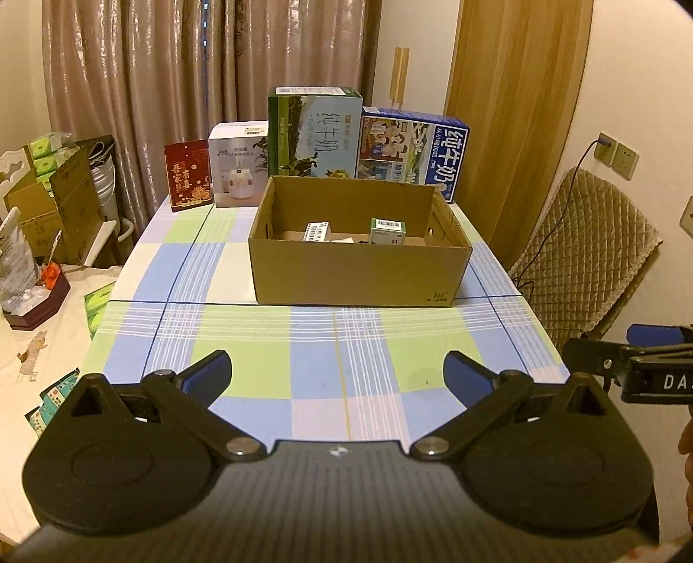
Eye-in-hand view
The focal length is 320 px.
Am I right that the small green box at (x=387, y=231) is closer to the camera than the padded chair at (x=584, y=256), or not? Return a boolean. true
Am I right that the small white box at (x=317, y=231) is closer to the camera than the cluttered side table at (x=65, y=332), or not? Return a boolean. true
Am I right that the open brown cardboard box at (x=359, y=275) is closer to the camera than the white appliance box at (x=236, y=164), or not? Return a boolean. true
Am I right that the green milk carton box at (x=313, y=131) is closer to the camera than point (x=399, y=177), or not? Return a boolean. true
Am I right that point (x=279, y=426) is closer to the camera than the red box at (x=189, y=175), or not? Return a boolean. true
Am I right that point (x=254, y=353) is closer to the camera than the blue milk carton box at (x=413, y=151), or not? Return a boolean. true
